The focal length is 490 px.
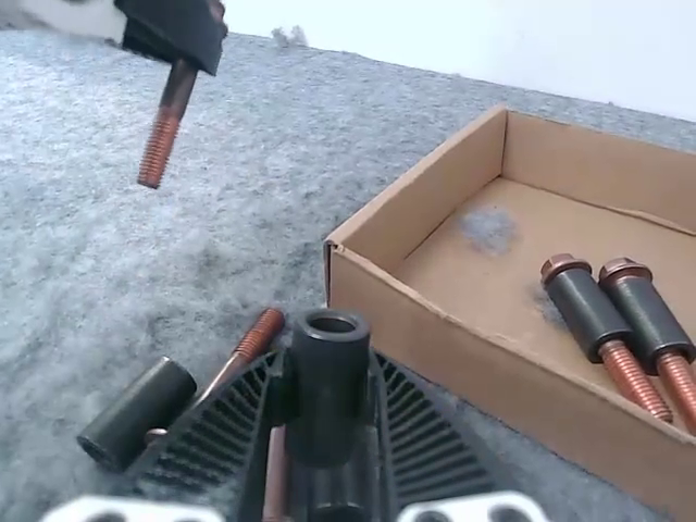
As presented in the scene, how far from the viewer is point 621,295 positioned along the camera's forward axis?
0.613 feet

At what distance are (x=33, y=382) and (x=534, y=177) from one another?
0.819 ft

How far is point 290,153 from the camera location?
309 mm

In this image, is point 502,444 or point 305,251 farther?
point 305,251

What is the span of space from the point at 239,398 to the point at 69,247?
0.184 meters

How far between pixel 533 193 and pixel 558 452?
0.495 ft

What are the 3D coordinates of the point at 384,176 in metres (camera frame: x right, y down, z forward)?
(0.015, -0.050, 0.287)

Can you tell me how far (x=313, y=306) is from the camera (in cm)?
20.8

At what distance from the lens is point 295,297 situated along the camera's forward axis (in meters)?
0.212

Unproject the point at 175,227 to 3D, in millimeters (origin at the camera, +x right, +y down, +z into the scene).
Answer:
(-93, -17, 250)

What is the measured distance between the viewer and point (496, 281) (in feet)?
0.709

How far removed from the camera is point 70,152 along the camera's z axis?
0.312 metres

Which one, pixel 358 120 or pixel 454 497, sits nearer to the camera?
pixel 454 497

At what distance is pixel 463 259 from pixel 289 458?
13.4cm

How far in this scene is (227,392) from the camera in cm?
10.2

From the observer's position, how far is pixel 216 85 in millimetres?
398

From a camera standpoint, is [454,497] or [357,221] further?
[357,221]
